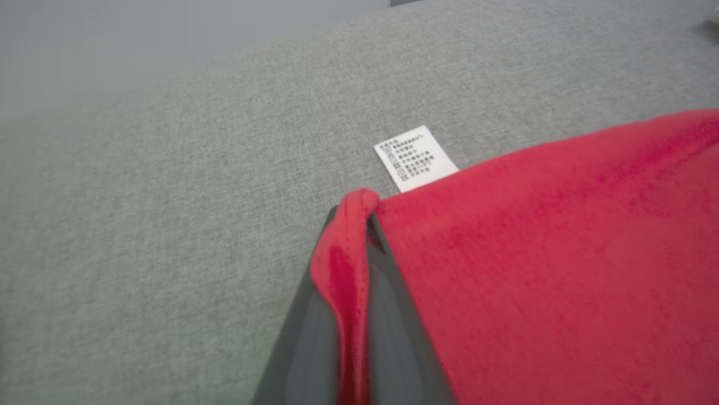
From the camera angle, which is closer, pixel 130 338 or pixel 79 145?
pixel 130 338

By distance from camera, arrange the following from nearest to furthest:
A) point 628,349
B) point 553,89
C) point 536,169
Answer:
point 628,349, point 536,169, point 553,89

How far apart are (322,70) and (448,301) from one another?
138mm

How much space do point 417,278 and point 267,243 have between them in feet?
0.185

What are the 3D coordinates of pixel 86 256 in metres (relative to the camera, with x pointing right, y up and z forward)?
(-0.114, -0.026, 0.109)

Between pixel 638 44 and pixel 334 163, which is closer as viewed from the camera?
pixel 334 163

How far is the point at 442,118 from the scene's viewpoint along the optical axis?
0.417 feet

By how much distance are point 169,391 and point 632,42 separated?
26.7 centimetres

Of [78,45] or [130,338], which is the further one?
[78,45]

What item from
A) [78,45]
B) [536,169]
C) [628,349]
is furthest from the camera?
[78,45]

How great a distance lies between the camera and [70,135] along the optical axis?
156 mm

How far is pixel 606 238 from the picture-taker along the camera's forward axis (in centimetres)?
9.1

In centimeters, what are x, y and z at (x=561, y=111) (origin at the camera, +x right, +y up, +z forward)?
(9.2, 3.8, 12.3)

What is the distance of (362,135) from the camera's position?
0.415 feet

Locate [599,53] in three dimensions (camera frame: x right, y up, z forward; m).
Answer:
(0.129, 0.076, 0.142)

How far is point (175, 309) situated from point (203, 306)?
10 millimetres

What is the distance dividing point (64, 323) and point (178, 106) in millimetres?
117

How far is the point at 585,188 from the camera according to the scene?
0.100 metres

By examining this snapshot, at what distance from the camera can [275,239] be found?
10.4cm

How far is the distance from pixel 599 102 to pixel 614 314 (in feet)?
0.317

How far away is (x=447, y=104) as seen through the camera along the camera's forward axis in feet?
0.431

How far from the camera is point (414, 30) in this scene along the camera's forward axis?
0.564 ft

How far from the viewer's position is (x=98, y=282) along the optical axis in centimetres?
10.2
